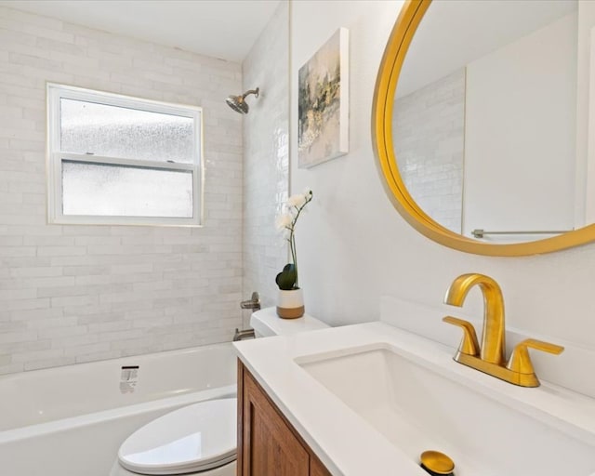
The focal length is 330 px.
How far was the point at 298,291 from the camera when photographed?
1.40 meters

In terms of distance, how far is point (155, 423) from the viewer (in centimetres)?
139

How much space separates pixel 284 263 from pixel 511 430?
142 centimetres

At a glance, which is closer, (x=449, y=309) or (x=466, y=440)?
(x=466, y=440)

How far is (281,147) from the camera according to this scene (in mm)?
1910

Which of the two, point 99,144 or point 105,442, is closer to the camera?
point 105,442

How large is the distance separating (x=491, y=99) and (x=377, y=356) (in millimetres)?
672

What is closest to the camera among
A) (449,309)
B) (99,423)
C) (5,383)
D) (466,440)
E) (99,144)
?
(466,440)

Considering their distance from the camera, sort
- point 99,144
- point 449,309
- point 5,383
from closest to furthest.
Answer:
point 449,309 → point 5,383 → point 99,144

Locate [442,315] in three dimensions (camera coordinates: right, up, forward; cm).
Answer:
(37, -20, 84)

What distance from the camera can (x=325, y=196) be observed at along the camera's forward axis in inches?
55.7

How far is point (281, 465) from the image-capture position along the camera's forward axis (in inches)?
24.2

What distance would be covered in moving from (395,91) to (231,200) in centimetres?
177

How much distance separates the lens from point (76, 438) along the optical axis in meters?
1.42

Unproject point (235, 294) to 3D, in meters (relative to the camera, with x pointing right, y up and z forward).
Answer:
(-0.49, -0.45, 2.60)

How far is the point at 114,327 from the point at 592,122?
2.57 meters

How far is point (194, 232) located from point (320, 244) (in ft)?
4.38

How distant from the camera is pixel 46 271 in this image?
2.06 m

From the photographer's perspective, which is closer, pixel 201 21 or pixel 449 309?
pixel 449 309

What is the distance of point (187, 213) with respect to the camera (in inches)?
98.3

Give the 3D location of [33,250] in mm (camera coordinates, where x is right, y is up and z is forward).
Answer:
(-1645, -78, 2031)

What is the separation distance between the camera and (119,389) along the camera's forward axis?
2.14 m

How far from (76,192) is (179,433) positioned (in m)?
1.73
